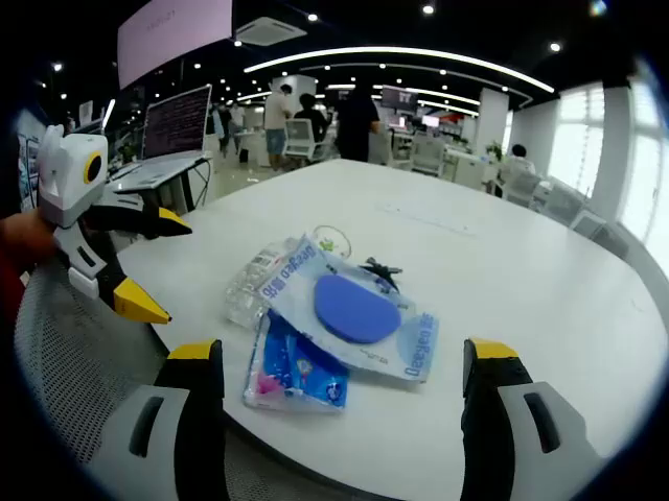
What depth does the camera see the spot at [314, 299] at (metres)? 0.250 metres
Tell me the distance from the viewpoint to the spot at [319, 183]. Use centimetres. 78.2 centimetres
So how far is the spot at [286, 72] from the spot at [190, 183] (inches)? 194.5 inches
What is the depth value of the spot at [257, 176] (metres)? 3.490 metres
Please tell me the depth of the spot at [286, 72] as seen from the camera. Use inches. 174.5 inches
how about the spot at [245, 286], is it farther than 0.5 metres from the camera No
